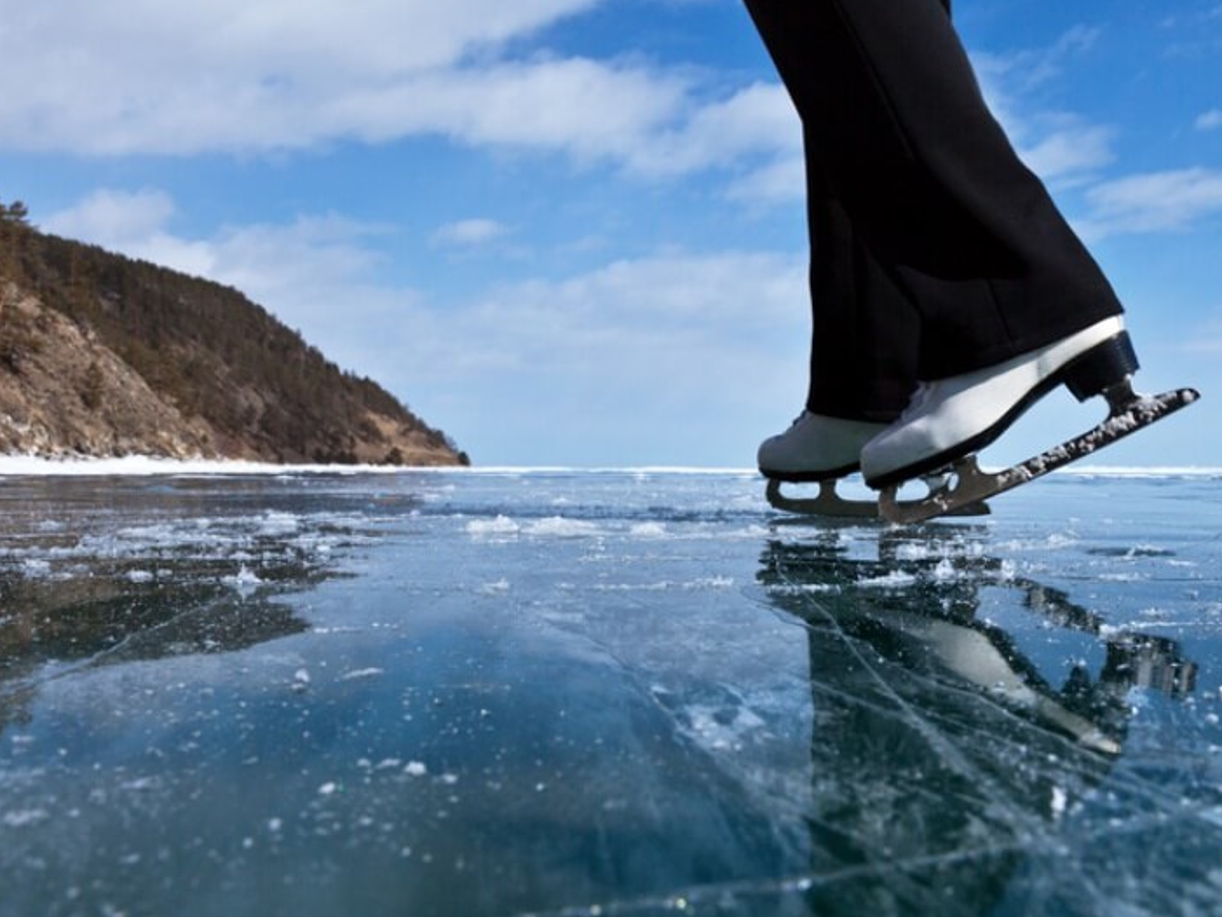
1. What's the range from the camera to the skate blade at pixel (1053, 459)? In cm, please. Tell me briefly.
Somewhere near 96.7 cm.
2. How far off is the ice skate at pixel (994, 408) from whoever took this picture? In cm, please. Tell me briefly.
Estimated at 92.1 cm.
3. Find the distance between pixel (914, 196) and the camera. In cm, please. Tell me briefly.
Pixel (914, 196) sits about 87.8 cm away.
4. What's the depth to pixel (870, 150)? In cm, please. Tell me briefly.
Its depth is about 87.8 cm.
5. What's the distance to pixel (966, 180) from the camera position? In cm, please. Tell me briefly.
86.5 cm from the camera.
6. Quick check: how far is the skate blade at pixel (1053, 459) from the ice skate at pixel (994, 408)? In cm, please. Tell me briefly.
Roughly 8.9 cm.
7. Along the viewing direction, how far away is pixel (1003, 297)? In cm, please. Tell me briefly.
89.3 cm.
